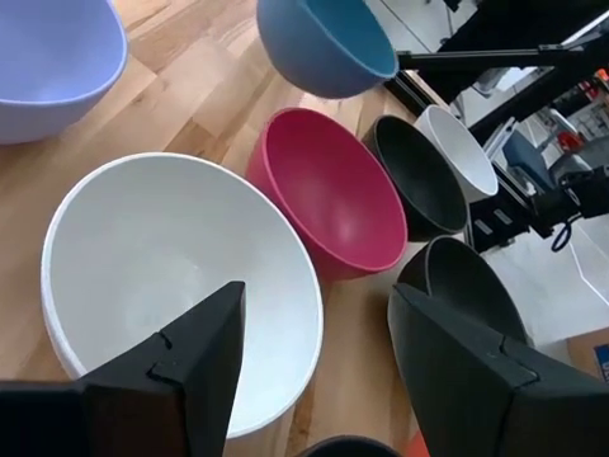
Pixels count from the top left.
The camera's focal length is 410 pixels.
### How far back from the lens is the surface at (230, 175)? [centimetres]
24.8 cm

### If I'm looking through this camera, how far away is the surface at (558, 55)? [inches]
25.6 in

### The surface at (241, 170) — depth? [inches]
14.9 in

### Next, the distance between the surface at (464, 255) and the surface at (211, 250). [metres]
0.275 m

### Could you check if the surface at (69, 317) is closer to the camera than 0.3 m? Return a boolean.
True

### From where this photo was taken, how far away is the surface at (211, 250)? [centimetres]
26.9 cm

